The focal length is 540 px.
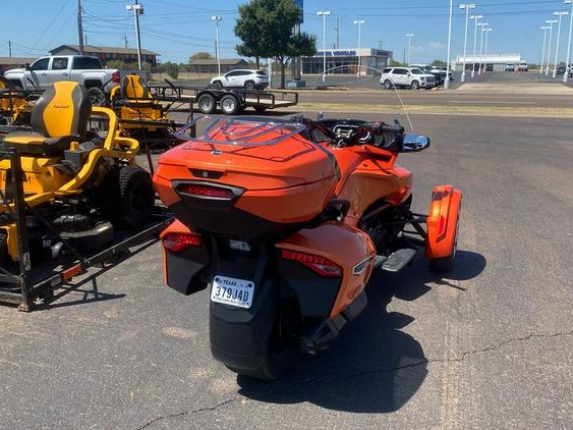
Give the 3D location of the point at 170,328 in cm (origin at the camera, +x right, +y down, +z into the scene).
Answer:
(-82, 80, 387)

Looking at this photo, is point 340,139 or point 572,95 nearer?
point 340,139

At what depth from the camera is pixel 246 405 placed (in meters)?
2.98

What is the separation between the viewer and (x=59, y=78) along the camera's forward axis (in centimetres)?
2547

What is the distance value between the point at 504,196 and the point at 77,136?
580 cm

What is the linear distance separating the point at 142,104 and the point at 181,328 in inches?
374

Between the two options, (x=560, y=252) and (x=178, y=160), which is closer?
(x=178, y=160)

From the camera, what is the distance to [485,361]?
11.0ft

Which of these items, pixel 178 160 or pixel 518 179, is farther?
pixel 518 179

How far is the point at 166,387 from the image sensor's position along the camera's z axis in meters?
3.15

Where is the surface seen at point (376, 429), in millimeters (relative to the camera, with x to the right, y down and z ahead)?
(456, 1089, 2736)

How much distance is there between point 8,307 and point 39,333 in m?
0.62

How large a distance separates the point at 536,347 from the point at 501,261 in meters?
1.77

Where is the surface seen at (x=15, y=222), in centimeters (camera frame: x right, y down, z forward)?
(-209, 6, 426)

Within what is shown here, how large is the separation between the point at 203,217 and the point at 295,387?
1.19 m

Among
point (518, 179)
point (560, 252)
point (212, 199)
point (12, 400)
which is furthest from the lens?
point (518, 179)

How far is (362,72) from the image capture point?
5431 mm

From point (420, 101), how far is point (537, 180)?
63.1ft

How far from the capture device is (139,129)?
9530 mm

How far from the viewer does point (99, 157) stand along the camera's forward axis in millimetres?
5520

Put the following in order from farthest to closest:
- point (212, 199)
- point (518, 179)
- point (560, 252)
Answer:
point (518, 179) > point (560, 252) > point (212, 199)

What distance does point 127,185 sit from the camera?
5869 mm

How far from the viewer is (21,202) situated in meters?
4.16
